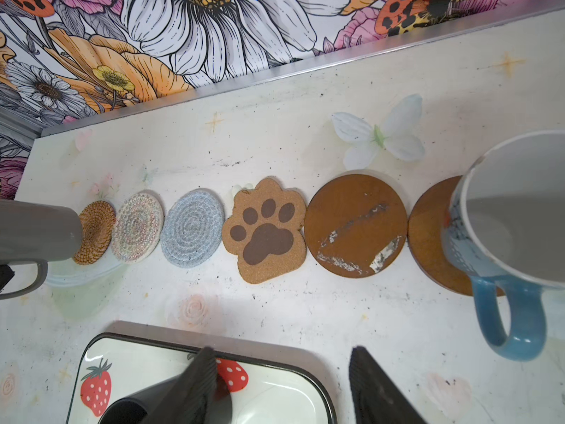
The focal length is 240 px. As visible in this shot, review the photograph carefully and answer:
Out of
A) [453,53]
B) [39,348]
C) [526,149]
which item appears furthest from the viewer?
[39,348]

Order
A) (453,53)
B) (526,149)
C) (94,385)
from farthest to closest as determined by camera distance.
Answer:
1. (94,385)
2. (453,53)
3. (526,149)

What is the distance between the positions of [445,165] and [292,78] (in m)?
0.237

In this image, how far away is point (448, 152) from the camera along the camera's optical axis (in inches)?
10.24

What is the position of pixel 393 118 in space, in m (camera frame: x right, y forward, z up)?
(0.134, 0.292, 0.104)

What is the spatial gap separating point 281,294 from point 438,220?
180 mm

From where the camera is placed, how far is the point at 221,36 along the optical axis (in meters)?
0.366

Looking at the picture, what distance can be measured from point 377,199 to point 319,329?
14.5cm

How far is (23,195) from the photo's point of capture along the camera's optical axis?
53.3cm

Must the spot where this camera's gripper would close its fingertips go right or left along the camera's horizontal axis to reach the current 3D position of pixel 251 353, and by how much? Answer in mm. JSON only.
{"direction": "left", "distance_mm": 35}

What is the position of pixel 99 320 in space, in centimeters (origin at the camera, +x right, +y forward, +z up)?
(-28.0, 35.6, -15.6)

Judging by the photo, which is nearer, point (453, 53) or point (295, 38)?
point (453, 53)

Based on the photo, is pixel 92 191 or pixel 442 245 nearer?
pixel 442 245

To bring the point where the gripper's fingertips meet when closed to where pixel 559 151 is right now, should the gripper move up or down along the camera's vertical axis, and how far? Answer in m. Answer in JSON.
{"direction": "up", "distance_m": 0.088}

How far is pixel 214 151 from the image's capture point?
375 millimetres

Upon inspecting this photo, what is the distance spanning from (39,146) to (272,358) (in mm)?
708

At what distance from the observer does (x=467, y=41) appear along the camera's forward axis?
290 mm

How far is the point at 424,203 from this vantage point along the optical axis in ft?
0.797

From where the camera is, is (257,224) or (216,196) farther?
(216,196)

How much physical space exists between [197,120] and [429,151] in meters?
0.346

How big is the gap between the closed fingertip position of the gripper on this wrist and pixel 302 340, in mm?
180

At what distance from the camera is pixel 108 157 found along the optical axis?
0.464 m

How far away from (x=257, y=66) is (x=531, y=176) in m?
0.387

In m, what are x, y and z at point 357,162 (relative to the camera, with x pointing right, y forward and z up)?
(0.091, 0.291, 0.055)

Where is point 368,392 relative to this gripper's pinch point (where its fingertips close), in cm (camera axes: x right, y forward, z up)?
(2.8, -2.1, 0.3)

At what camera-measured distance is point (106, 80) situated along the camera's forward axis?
0.464 metres

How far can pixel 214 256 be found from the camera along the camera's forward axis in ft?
1.053
